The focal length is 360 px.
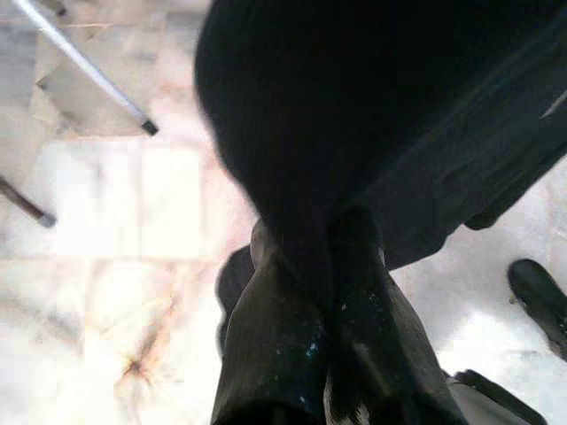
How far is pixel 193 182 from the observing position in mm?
770

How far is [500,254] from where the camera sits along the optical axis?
0.652 m

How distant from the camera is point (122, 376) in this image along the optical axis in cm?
70.8

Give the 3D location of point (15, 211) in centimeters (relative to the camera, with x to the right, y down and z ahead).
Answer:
(-62.9, -0.6, 82.1)

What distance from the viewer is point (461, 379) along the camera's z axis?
1.028 ft

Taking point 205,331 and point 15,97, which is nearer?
point 205,331

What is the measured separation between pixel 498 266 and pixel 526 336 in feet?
0.424

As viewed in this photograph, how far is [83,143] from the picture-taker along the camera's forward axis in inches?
32.59

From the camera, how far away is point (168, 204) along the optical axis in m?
0.768

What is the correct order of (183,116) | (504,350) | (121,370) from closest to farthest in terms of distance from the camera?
(504,350) → (121,370) → (183,116)

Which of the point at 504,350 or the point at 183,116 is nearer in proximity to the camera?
the point at 504,350

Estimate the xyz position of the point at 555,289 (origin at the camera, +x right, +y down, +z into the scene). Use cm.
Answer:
(47.1, 13.1, 60.6)

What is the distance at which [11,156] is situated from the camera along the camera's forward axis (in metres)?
0.851

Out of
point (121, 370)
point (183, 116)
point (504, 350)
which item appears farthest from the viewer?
point (183, 116)

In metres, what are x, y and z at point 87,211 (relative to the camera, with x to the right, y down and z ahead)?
(-0.442, -0.006, 0.792)

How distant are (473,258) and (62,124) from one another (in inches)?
37.71

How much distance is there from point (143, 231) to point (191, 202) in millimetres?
124

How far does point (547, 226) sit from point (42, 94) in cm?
116.2

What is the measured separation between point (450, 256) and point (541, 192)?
219 millimetres

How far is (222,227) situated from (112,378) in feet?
1.238

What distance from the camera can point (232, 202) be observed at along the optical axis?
2.462 ft

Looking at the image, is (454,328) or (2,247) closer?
(454,328)

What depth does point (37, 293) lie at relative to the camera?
0.769 m
